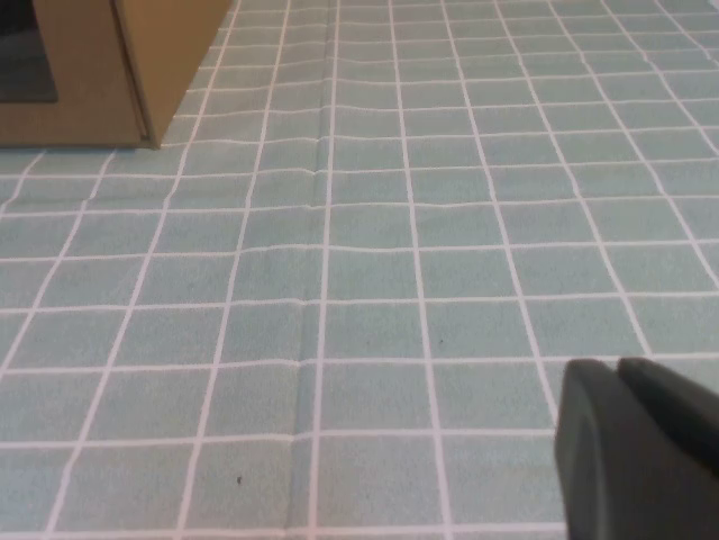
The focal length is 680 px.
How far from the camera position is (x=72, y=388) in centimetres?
29.7

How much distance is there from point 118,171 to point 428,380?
25.0cm

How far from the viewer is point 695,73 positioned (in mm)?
493

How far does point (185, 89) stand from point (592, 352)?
0.350m

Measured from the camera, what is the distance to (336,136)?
44.8 centimetres

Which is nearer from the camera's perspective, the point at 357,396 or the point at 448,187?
the point at 357,396

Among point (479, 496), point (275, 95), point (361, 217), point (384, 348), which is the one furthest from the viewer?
point (275, 95)

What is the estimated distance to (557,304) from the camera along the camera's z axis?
32.2cm

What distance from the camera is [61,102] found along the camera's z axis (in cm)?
42.1

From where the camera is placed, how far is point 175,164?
0.430 m

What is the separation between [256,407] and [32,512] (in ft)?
0.297

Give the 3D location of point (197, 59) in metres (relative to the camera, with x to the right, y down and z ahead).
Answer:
(-0.119, -0.169, 0.529)

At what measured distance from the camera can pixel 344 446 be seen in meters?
0.268

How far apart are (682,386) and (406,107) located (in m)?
0.397

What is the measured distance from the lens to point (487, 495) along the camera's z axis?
0.249 meters

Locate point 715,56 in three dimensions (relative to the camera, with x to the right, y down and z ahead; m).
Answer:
(0.273, -0.166, 0.513)

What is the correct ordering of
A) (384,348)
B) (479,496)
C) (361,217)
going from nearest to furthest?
(479,496)
(384,348)
(361,217)

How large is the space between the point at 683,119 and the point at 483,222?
177 millimetres

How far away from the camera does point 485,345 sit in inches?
11.97

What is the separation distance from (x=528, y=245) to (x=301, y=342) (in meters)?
0.132

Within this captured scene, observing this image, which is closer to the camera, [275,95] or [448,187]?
[448,187]

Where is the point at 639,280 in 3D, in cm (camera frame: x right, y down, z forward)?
(14.0, 0.1, 33.2)

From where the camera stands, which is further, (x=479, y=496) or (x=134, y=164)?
(x=134, y=164)
